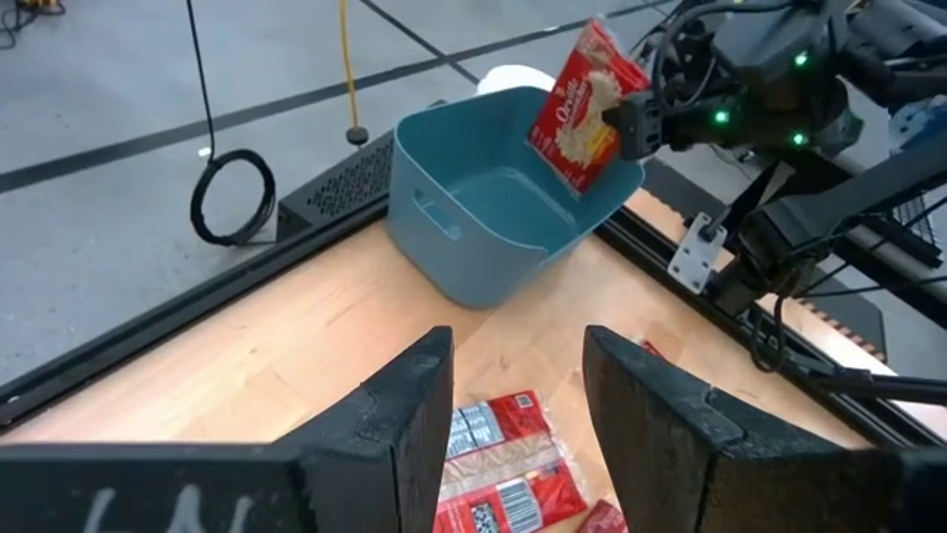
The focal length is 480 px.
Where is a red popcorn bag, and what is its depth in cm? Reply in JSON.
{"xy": [573, 139], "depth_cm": 56.3}
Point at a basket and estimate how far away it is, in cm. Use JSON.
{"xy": [471, 252], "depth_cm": 41.8}
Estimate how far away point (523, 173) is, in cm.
64.3
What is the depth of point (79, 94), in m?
1.516
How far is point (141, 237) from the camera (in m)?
1.273
